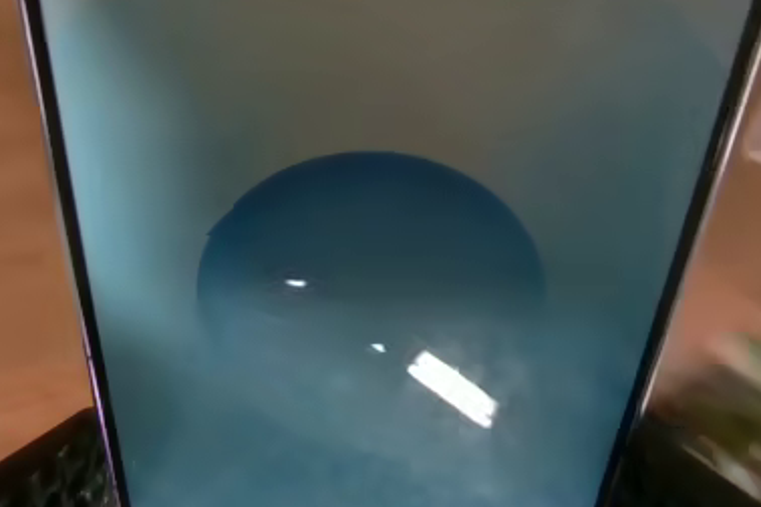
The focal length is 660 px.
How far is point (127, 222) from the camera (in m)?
0.073
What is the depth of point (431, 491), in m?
0.090
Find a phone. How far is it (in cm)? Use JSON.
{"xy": [395, 69], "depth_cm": 6.6}
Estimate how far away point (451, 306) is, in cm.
7.8
